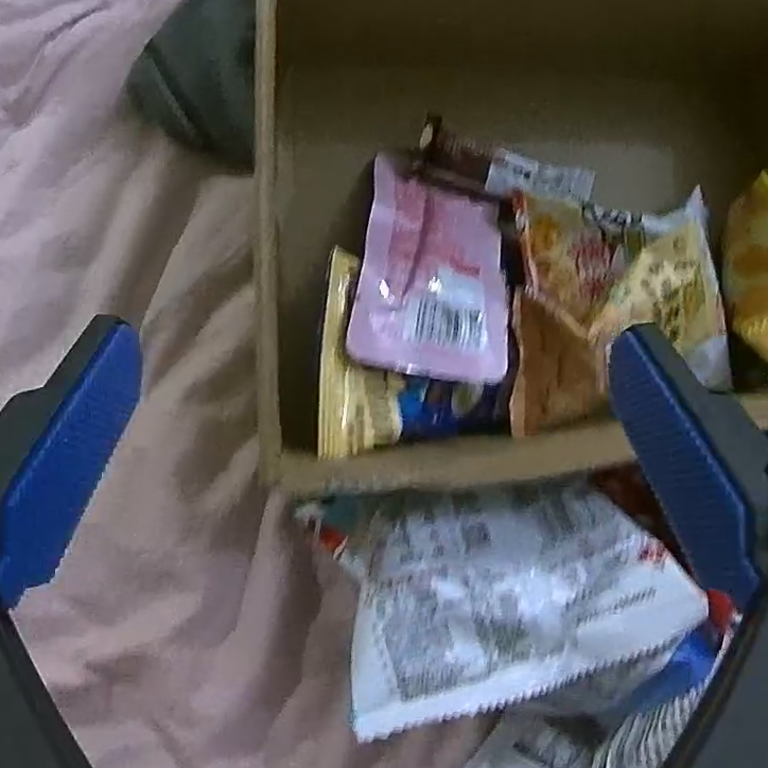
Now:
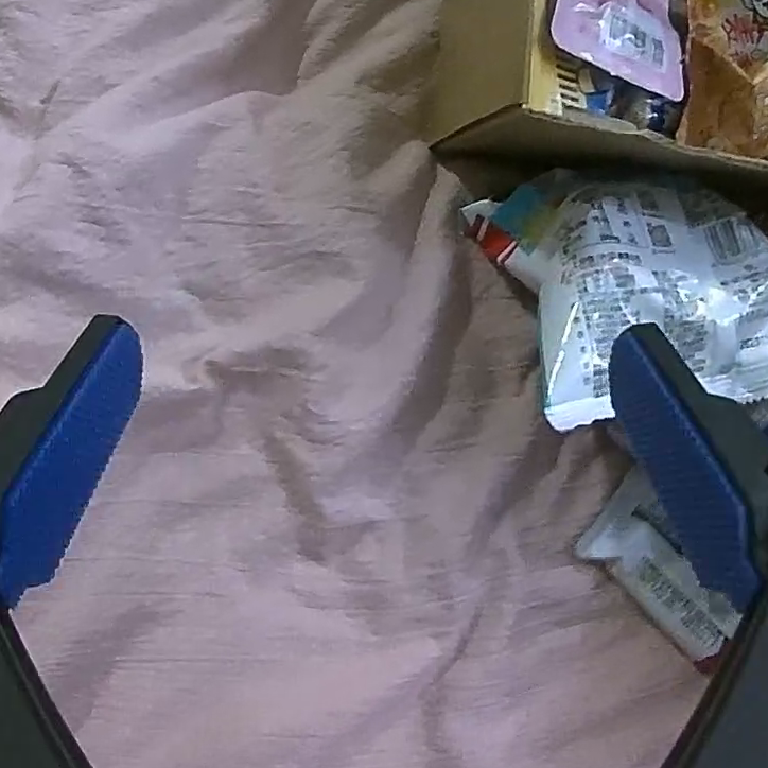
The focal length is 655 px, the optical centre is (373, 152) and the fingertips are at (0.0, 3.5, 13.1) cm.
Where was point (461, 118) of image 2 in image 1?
[270, 445]
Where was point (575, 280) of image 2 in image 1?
[376, 603]
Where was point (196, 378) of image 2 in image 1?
[82, 673]
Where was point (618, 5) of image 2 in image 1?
[428, 285]
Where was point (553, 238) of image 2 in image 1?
[367, 549]
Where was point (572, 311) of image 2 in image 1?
[373, 633]
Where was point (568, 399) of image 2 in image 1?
[375, 707]
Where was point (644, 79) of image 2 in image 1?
[457, 368]
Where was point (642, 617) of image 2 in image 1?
out of view
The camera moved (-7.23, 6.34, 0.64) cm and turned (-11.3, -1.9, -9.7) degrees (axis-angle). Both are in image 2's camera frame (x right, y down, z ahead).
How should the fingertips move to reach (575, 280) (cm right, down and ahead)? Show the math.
Match in image 1: (376, 603)
Lens distortion: too large to triangulate
Depth by eye ≈ 18.2 cm
Right of the camera ≈ 5.9 cm
Down from the camera ≈ 3.7 cm
From the fingertips = (right, down, depth) − fingertips = (5.9, 3.7, 18.2) − (0.0, 3.5, 13.1) = (5.9, 0.2, 5.1) cm
Between the fingers? no
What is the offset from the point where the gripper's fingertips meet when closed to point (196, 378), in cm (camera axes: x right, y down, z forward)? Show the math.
Match in image 1: (82, 673)
Lens distortion: too large to triangulate
Depth by eye ≈ 19.2 cm
Right of the camera ≈ -5.5 cm
Down from the camera ≈ 7.1 cm
From the fingertips = (right, down, depth) − fingertips = (-5.5, 7.1, 19.2) − (0.0, 3.5, 13.1) = (-5.5, 3.6, 6.1) cm
Between the fingers? no
